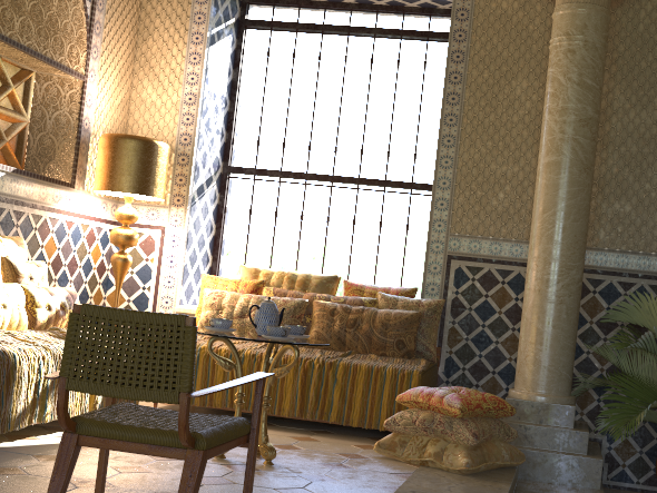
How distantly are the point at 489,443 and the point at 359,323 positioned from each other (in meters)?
2.23

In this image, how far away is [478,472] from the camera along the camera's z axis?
8.27 m

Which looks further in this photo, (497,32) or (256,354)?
(497,32)

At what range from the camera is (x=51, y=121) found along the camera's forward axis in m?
10.5

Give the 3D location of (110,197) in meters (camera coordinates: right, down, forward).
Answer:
(-2.48, -0.56, 11.61)

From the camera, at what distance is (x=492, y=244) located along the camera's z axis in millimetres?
10702

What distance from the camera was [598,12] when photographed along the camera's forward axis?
31.9 feet

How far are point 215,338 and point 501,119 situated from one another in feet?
15.1

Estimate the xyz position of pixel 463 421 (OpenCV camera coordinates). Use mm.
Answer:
(1145, 1482, 8251)

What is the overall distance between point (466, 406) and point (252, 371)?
8.21 feet

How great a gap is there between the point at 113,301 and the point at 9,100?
2.72m

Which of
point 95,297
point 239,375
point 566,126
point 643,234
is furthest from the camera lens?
point 95,297

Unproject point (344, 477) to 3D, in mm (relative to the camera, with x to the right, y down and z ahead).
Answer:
(123, 1753, 7432)

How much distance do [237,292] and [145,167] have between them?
5.37 feet

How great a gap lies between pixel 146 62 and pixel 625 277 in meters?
6.02

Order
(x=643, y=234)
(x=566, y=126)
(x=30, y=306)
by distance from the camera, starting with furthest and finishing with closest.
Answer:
(x=643, y=234) → (x=566, y=126) → (x=30, y=306)

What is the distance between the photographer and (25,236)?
996 centimetres

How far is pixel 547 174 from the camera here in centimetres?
976

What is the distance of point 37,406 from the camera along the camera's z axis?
7783 millimetres

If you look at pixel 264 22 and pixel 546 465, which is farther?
pixel 264 22

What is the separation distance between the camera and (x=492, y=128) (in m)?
10.8

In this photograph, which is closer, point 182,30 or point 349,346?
point 349,346

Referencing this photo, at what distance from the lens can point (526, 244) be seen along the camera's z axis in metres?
10.6
